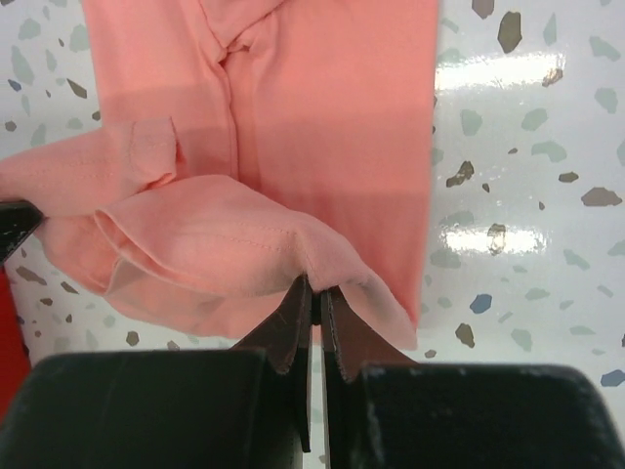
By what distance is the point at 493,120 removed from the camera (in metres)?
0.223

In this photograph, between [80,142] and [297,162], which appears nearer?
[80,142]

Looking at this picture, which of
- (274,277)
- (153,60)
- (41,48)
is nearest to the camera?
(274,277)

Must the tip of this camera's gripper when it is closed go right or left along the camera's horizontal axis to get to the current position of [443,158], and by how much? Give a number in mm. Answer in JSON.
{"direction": "right", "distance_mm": 77}

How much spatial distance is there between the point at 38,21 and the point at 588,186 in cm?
37.5

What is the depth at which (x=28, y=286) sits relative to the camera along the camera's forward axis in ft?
1.107

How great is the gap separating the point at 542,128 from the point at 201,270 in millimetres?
203

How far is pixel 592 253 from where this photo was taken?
233 mm

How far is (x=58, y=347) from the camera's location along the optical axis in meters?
0.352

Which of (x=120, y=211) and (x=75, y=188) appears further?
(x=75, y=188)

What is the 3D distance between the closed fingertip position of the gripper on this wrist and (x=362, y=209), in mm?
110

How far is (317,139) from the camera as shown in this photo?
0.246m

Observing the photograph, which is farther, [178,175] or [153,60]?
[153,60]

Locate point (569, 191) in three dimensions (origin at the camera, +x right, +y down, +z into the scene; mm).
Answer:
(148, -29, 226)

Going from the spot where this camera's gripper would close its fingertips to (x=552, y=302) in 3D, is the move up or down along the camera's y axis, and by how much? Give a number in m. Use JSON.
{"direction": "down", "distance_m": 0.022}

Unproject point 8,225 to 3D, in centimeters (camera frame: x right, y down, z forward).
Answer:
(-14.3, -0.7, 17.4)

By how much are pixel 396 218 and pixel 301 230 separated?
0.407 feet

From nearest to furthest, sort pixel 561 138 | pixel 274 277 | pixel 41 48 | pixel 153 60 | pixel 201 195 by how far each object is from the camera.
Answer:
pixel 274 277
pixel 201 195
pixel 561 138
pixel 153 60
pixel 41 48

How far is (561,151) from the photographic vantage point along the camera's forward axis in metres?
0.221

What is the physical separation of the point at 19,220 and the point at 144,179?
0.063 metres

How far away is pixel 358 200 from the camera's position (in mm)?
248

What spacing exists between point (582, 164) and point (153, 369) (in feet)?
0.842

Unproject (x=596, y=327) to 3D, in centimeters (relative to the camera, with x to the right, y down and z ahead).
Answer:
(17.9, 5.6, 24.6)

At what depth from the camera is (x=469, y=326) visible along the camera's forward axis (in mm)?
263

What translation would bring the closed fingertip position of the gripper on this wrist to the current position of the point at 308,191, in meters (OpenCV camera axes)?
(-0.007, -0.050, 0.104)

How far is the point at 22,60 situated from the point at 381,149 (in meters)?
0.266

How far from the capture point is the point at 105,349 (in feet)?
1.114
